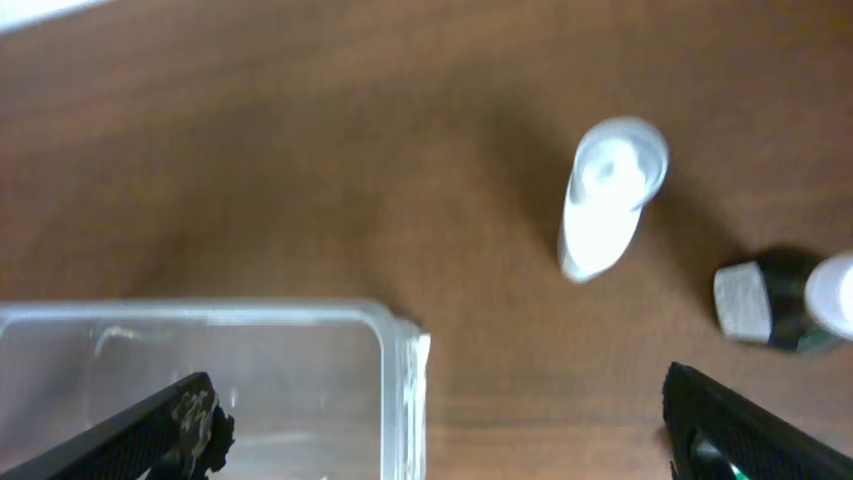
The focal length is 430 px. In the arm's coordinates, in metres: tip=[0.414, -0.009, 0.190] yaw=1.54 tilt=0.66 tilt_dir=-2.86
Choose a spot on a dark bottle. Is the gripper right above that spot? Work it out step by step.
Dark bottle: at (783, 294)
Spot straight below the gripper: (495, 349)
Error right in the picture ≈ 0.130 m
Error up in the picture ≈ 0.029 m
Picture right, in the arm's axes = (cos(yaw), sin(yaw)) = (cos(1.54), sin(1.54)) = (0.031, 1.000)
Picture up, in the arm's axes = (-sin(yaw), cos(yaw)) = (-1.000, 0.031)
Move = error right * picture right + error up * picture up = 0.130 * (0.031, 1.000) + 0.029 * (-1.000, 0.031) = (-0.025, 0.131) m
Goal = tip + move = (0.414, -0.009) + (-0.025, 0.131) = (0.389, 0.122) m
Length of the move = sqrt((-0.025)^2 + 0.131^2) = 0.133 m
Lined up (within 0.02 m)? 0.133 >= 0.02, so no
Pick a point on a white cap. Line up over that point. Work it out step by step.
White cap: at (831, 279)
Spot straight below the gripper: (495, 349)
Error right in the picture ≈ 0.131 m
Error up in the picture ≈ 0.032 m
Picture right, in the arm's axes = (cos(yaw), sin(yaw)) = (cos(1.54), sin(1.54)) = (0.031, 1.000)
Picture up, in the arm's axes = (-sin(yaw), cos(yaw)) = (-1.000, 0.031)
Move = error right * picture right + error up * picture up = 0.131 * (0.031, 1.000) + 0.032 * (-1.000, 0.031) = (-0.028, 0.132) m
Goal = tip + move = (0.414, -0.009) + (-0.028, 0.132) = (0.386, 0.123) m
Length of the move = sqrt((-0.028)^2 + 0.132^2) = 0.135 m
Lined up to begin with (within 0.02 m)? 0.135 >= 0.02, so no
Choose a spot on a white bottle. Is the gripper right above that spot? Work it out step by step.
White bottle: at (623, 152)
Spot straight below the gripper: (495, 349)
Error right in the picture ≈ 0.058 m
Error up in the picture ≈ 0.076 m
Picture right, in the arm's axes = (cos(yaw), sin(yaw)) = (cos(1.54), sin(1.54)) = (0.031, 1.000)
Picture up, in the arm's axes = (-sin(yaw), cos(yaw)) = (-1.000, 0.031)
Move = error right * picture right + error up * picture up = 0.058 * (0.031, 1.000) + 0.076 * (-1.000, 0.031) = (-0.074, 0.060) m
Goal = tip + move = (0.414, -0.009) + (-0.074, 0.060) = (0.340, 0.051) m
Length of the move = sqrt((-0.074)^2 + 0.060^2) = 0.095 m
Lined up (within 0.02 m)? 0.095 >= 0.02, so no
